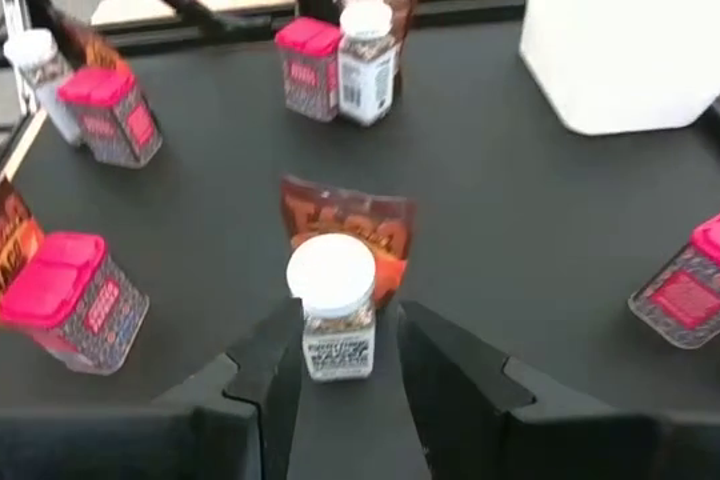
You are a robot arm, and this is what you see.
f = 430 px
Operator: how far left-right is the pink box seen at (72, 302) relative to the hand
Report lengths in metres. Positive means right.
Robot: -0.156
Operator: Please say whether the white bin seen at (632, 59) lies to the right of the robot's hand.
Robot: Yep.
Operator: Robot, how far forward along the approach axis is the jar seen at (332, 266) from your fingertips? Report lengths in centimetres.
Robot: 10.8
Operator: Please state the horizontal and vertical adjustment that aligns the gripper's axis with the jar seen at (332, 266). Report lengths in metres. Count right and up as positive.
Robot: [-0.001, -0.035]
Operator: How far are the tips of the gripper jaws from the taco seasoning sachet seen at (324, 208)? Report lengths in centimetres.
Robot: 13.8
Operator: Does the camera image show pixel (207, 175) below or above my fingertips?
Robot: Above.
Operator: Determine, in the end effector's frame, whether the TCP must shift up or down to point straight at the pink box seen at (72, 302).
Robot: down
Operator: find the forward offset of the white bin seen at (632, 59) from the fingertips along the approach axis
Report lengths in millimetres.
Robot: 325
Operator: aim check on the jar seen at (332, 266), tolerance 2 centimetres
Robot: Nope.
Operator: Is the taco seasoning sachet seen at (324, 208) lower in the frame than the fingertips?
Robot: Nope.
